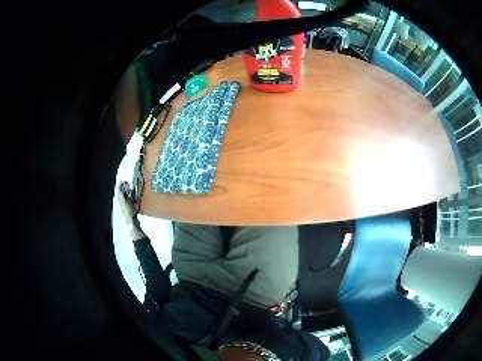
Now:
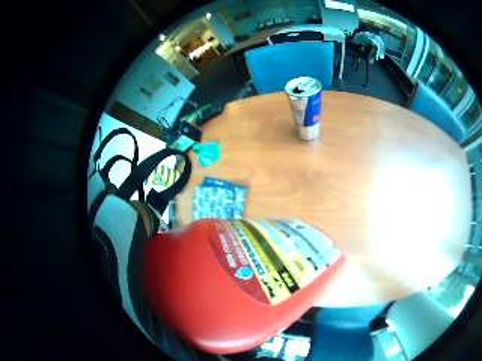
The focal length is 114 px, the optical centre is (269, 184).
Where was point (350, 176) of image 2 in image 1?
[324, 94]
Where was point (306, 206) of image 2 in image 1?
[296, 108]
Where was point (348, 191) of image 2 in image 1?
[326, 101]
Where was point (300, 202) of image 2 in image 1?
[290, 105]
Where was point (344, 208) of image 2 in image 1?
[327, 110]
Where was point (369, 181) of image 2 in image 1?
[339, 98]
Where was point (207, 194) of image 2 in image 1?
[188, 116]
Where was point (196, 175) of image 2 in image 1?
[176, 112]
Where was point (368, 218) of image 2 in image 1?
[349, 119]
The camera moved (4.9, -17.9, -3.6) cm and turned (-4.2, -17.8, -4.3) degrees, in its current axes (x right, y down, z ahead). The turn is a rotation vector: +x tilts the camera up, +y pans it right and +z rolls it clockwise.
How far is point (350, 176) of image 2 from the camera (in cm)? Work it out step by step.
Match in image 1: (324, 94)
Lens distortion: too large to triangulate
Estimated depth ≈ 15.9 cm
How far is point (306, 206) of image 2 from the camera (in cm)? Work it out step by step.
Match in image 1: (296, 108)
Lens distortion: too large to triangulate
Estimated depth ≈ 17.7 cm
